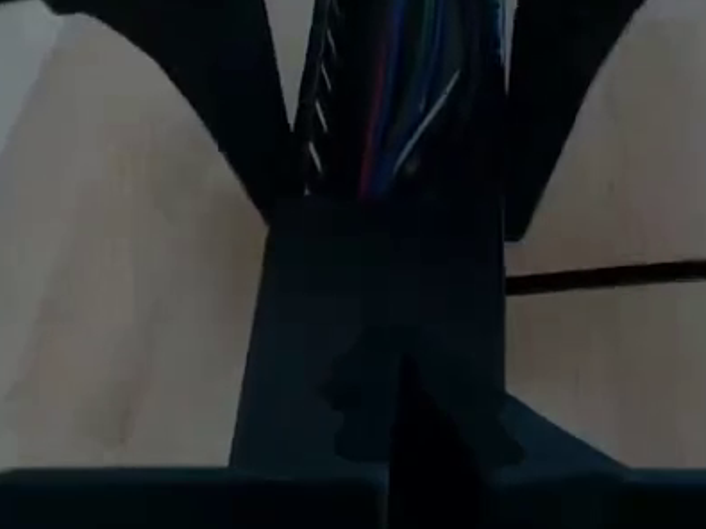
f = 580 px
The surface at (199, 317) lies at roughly 0.175 metres from the camera.
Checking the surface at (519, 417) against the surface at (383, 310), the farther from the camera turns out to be the surface at (383, 310).
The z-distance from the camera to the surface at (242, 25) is 0.124 metres.
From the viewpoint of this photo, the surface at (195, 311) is 0.176 metres away.
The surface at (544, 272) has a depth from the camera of 0.167 metres.
